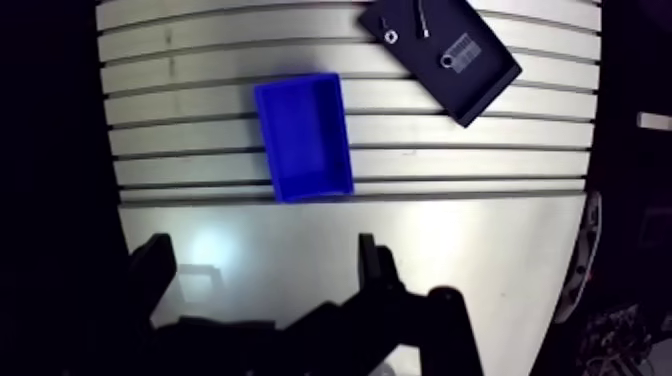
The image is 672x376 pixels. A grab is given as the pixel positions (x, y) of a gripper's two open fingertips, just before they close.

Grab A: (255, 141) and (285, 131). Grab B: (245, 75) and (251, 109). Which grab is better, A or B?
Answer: A

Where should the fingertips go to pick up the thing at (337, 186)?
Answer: [[261, 146], [283, 143]]

